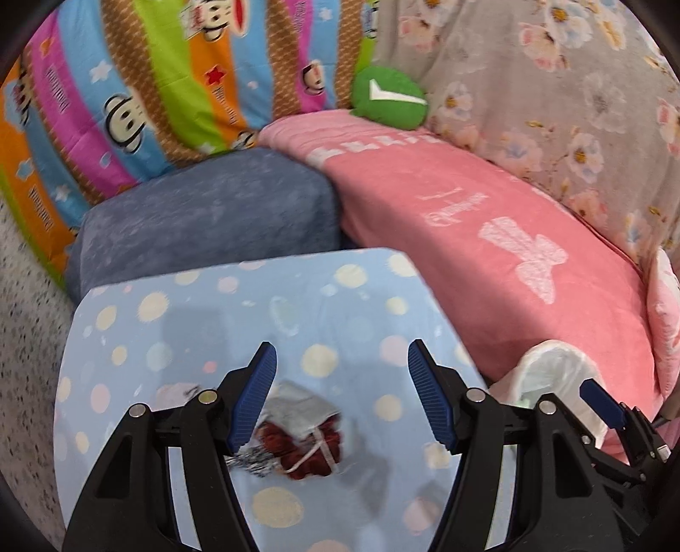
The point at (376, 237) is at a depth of 25in.
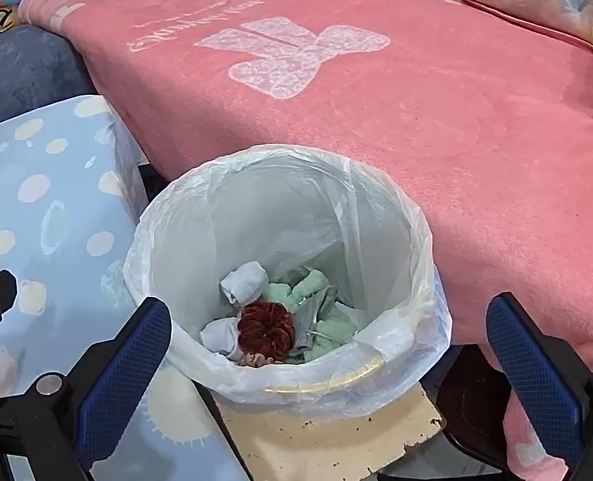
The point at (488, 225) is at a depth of 13in.
